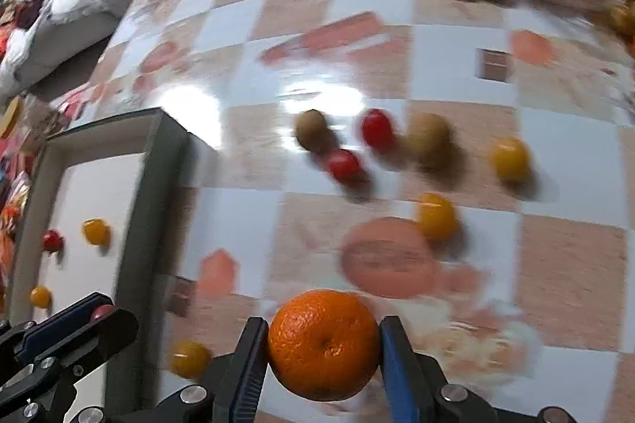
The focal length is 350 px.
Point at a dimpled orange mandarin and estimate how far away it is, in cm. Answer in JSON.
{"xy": [323, 344], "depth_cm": 10.3}
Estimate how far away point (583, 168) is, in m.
0.148
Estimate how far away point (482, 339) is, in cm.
15.1
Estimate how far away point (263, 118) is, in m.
0.224
